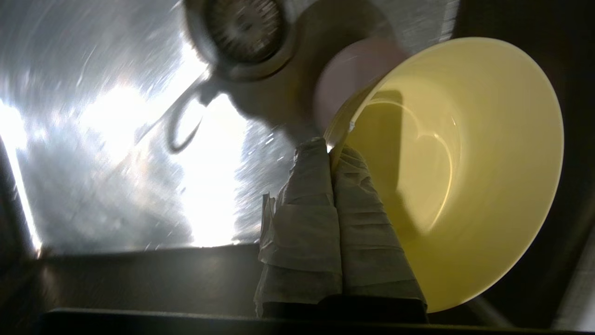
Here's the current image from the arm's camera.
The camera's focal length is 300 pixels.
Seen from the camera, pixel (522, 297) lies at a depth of 11.0 inches.
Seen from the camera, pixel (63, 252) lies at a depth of 13.4 inches.
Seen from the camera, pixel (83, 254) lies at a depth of 13.6 inches.
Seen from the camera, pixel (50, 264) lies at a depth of 13.0 inches.
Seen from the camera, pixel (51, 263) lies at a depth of 13.0 inches.
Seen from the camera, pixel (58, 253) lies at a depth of 13.3 inches.
